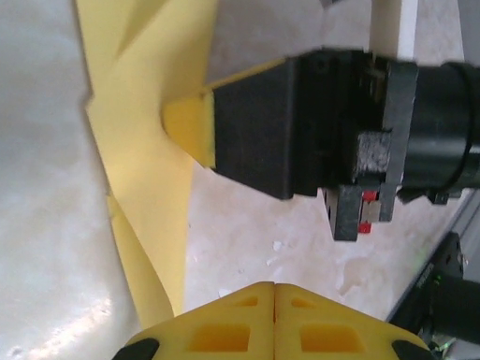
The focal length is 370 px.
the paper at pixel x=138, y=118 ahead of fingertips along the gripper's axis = 90 mm
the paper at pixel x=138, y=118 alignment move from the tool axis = 62 mm to the left and 19 mm up
